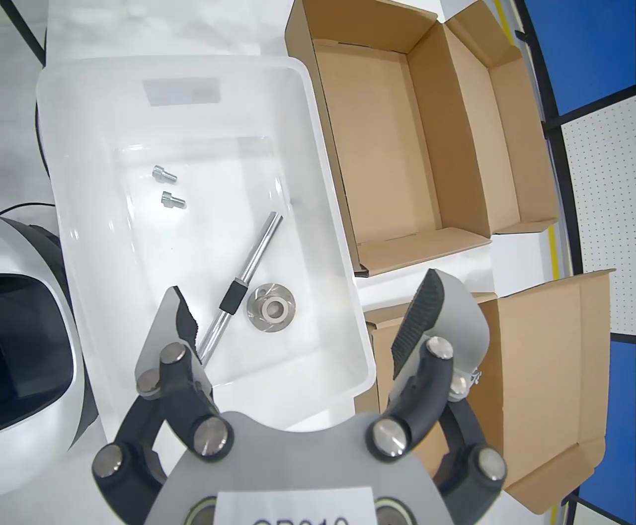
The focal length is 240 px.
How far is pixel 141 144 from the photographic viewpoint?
234 mm

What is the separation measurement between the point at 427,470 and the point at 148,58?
0.58 meters

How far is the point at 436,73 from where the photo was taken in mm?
323

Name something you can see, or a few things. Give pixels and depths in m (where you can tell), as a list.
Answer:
- empty box [387,149]: 0.352 m
- clear bin [169,64]
- rod [251,266]: 0.266 m
- flanged disc [272,309]: 0.272 m

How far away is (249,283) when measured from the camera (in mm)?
266

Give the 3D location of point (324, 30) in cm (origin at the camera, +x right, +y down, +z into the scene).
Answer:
(1.6, -30.1, 28.9)

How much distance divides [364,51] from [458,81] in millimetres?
139

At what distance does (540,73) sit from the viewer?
124.2 centimetres

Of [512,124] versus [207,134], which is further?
[512,124]

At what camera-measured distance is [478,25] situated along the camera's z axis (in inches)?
12.25

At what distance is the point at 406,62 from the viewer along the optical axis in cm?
35.4

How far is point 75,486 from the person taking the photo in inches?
8.13

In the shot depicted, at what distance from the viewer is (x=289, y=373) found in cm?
27.5

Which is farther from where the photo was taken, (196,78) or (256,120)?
(256,120)

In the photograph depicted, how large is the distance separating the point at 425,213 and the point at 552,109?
67.99 inches

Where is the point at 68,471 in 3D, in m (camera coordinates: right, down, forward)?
(-0.235, 0.202, 0.205)

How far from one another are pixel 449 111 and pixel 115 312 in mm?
471

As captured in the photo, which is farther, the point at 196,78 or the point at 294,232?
the point at 294,232
